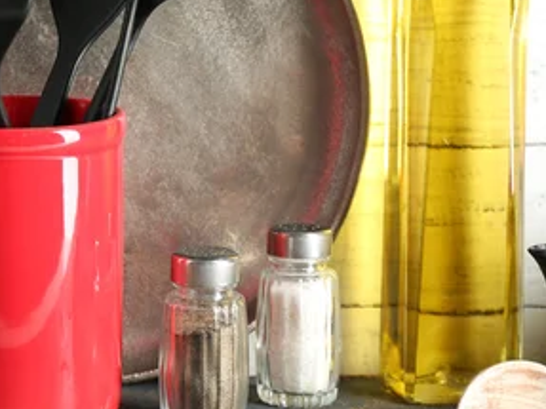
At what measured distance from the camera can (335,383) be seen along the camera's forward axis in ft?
3.36

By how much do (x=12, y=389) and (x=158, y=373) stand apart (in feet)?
0.44

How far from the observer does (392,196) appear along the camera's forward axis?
1.05 meters

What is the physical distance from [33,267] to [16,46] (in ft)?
0.72

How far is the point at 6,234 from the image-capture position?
860 mm

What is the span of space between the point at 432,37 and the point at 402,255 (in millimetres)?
163

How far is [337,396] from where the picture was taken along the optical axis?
1.05 meters

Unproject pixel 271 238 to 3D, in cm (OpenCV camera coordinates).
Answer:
(0, 2, 98)

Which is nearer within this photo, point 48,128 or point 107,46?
point 48,128

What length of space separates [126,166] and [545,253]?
0.31 m

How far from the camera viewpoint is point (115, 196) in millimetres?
912

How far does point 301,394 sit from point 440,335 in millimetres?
111

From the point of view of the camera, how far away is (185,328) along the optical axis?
0.94 meters

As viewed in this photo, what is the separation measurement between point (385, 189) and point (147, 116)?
19cm

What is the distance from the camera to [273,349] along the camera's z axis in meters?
1.01

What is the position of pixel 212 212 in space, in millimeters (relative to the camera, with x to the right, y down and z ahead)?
(-46, 6, 1052)

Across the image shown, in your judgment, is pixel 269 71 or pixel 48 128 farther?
pixel 269 71

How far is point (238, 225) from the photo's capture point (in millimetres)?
1057

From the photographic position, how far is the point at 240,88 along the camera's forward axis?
3.43 feet

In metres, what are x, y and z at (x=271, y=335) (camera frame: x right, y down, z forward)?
(0.00, 0.09, 1.00)

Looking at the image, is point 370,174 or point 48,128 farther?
point 370,174
